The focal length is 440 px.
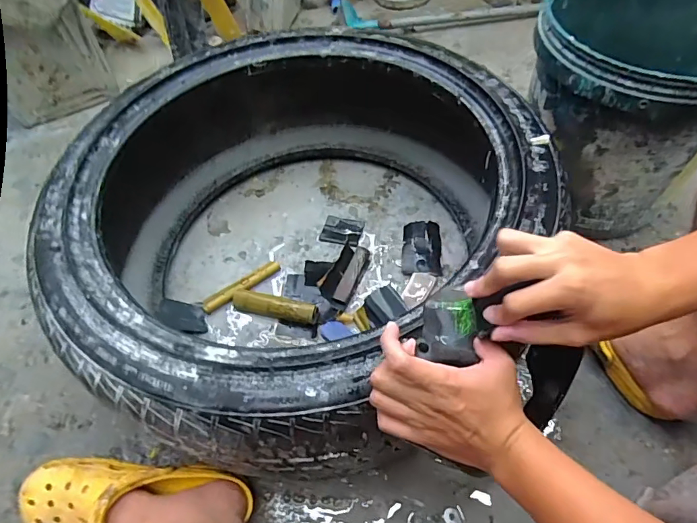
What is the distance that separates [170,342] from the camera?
43.4cm

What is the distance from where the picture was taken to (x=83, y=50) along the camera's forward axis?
101.2 centimetres

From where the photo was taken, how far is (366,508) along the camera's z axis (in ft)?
1.830

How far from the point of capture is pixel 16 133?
1.037 metres

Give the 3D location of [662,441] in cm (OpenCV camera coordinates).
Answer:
(40.8, 23.4, 57.2)

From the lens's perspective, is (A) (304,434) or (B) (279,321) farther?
(B) (279,321)

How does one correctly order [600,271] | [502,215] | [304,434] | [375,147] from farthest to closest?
[375,147] > [502,215] > [304,434] > [600,271]

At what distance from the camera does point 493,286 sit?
0.336m

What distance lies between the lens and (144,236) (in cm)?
80.2

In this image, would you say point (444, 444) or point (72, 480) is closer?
point (444, 444)

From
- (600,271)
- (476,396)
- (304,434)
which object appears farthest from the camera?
(304,434)

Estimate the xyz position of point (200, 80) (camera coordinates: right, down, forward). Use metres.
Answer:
(-0.234, -0.286, 0.696)

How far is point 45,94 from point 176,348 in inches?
36.79

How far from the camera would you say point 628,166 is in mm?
598

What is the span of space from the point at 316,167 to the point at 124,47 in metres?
0.743

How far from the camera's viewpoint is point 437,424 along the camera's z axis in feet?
1.149

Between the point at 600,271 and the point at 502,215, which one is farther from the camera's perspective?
the point at 502,215

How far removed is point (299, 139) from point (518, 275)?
687 mm

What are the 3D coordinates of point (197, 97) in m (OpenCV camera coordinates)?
(-0.281, -0.306, 0.821)

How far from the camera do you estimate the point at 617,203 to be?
2.176 feet

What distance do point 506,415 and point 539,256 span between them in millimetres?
128

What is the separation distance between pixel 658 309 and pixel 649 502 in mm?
352
